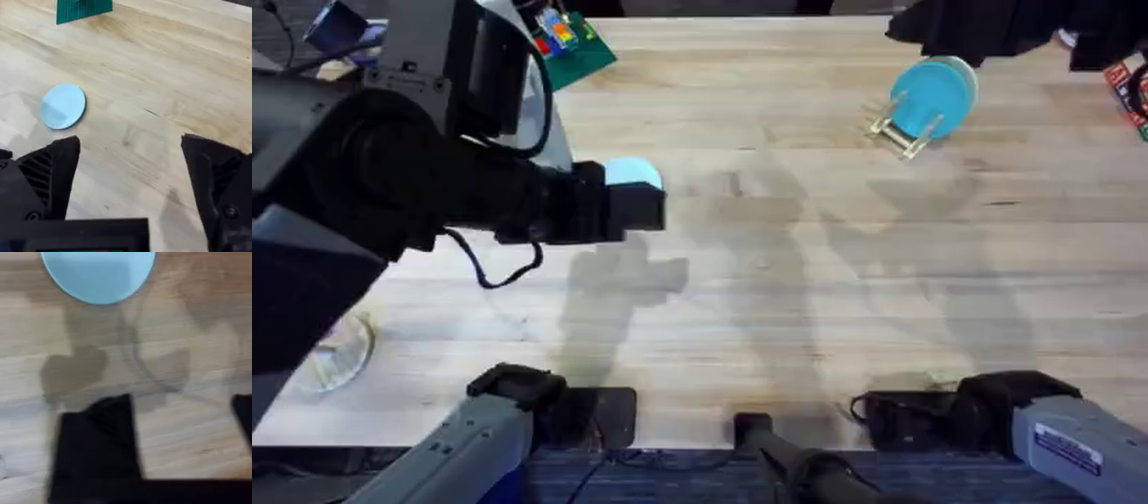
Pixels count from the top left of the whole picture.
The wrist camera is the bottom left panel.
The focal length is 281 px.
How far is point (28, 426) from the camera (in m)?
0.309
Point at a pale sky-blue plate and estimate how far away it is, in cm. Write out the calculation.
Position in the image: (97, 270)
Opposite edges: (47, 272), (150, 272)
Size in the image = 150 - 47 = 103 px
Real size ~ 10.3 cm
Depth = focal length * real size / size in the image = 281 * 10.3 / 103 = 28.1 cm
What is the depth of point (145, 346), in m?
0.321
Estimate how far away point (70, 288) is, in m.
0.276
